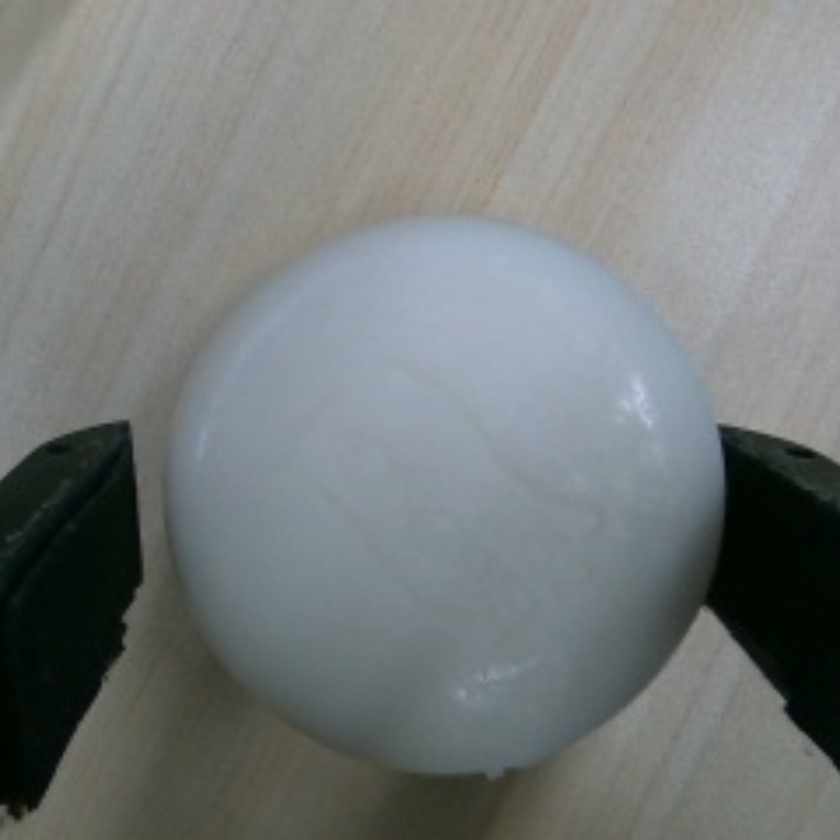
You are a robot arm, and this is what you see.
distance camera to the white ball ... 8 cm.
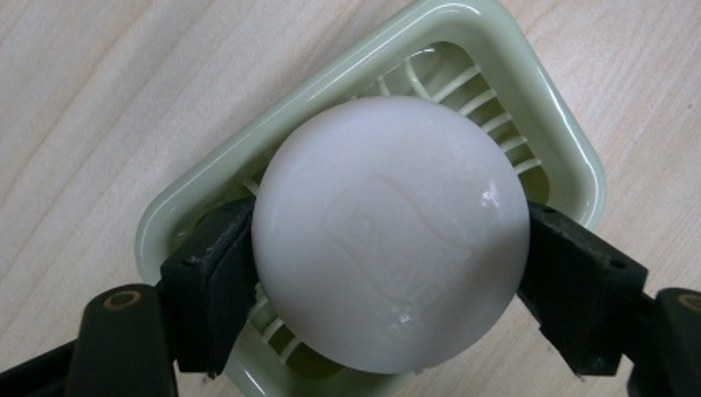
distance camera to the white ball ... 7 cm.
